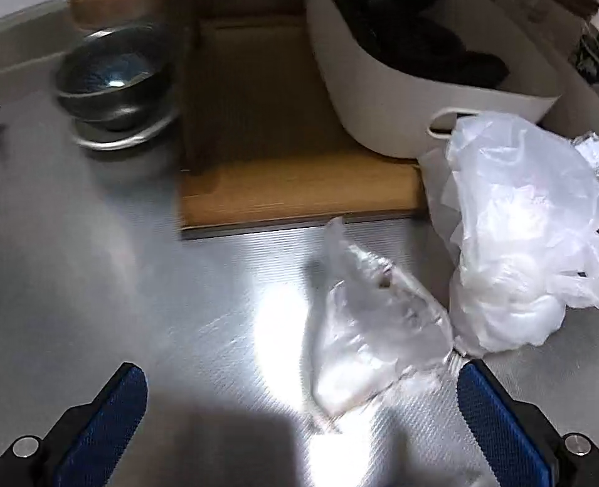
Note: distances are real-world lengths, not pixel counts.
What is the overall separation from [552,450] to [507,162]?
4.70 inches

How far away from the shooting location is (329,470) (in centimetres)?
13.8

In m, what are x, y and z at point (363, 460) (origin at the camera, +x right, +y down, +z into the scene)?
(0.027, 0.090, 0.141)

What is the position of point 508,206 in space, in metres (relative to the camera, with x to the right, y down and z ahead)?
(0.083, -0.015, 0.137)

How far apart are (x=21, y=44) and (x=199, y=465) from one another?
1.237 ft

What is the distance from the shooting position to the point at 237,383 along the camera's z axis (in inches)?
6.12

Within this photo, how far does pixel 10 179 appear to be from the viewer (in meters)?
0.203

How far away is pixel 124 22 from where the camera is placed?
205mm

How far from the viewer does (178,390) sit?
151 millimetres

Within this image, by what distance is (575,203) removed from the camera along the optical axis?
13.6 centimetres

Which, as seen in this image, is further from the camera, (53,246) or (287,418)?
(53,246)

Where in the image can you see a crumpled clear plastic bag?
[377,330]

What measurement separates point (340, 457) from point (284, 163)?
15.1 cm

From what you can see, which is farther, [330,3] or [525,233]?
[330,3]

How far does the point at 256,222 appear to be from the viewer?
194 mm

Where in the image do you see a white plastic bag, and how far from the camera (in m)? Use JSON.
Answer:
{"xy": [518, 230], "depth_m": 0.135}

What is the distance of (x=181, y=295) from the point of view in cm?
17.4

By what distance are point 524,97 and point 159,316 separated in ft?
0.696

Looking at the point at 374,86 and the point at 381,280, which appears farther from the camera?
the point at 374,86
